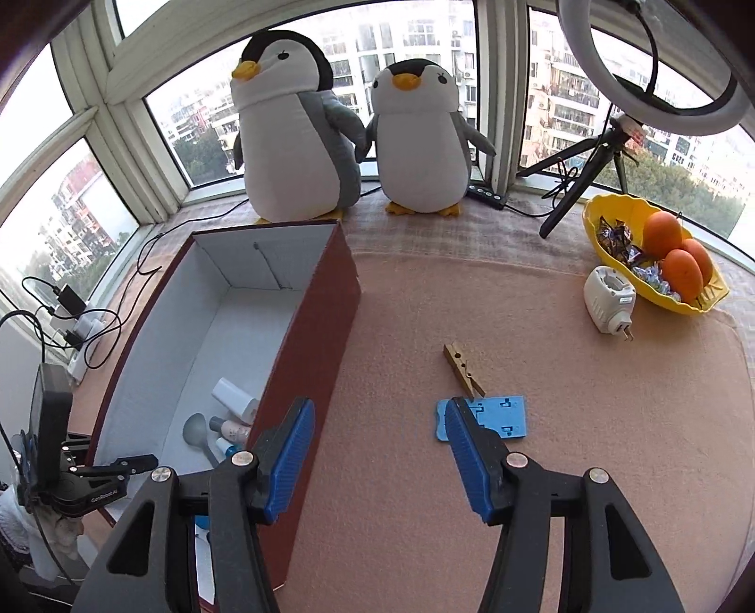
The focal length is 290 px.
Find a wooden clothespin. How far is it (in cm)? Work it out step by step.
Pixel: (463, 370)
Opposite edges: (446, 344), (477, 396)
Apparent size = √((477 - 446)² + (396 - 344)²) = 61 px
Physical size ≈ 5.4 cm
Distance = focal length · physical size / apparent size = 290 · 5.4 / 61 = 25.7 cm
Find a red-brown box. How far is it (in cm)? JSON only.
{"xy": [302, 330], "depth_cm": 19.5}
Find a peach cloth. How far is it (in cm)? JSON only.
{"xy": [566, 448], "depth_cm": 20.1}
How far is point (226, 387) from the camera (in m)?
0.239
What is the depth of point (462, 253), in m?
0.335
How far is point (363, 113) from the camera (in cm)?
32.0
